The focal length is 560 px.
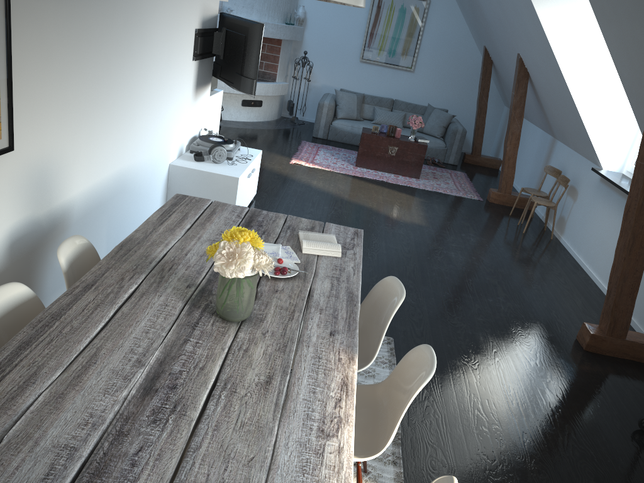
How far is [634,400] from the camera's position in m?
3.58

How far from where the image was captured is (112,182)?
3.62 m

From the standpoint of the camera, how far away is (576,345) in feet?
13.5

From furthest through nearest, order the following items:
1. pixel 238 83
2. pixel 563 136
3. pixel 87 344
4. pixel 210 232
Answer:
pixel 563 136
pixel 238 83
pixel 210 232
pixel 87 344

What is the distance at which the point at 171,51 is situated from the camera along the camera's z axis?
13.9 ft

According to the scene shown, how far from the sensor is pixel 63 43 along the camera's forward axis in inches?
107

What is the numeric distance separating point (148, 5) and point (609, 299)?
376cm

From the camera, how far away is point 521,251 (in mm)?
5827

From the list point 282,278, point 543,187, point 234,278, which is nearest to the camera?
point 234,278

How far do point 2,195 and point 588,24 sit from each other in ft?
16.8

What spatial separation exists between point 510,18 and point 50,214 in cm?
543

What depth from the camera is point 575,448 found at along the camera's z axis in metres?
3.03

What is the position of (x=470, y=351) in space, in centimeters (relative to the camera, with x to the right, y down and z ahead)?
(100, 75, 377)

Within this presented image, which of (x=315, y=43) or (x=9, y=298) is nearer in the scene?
(x=9, y=298)

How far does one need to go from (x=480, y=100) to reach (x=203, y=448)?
8571mm

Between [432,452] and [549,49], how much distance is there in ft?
14.0

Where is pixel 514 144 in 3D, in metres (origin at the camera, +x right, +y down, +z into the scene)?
(2.44, -1.24, 7.09)

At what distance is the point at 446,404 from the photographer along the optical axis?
3189mm

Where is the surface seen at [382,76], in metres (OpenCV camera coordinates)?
(1.08, -2.94, 9.92)

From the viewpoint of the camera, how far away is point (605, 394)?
11.8 ft

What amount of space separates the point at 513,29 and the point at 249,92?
11.1ft

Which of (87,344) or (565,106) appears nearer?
(87,344)

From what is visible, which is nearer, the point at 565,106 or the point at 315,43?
the point at 565,106
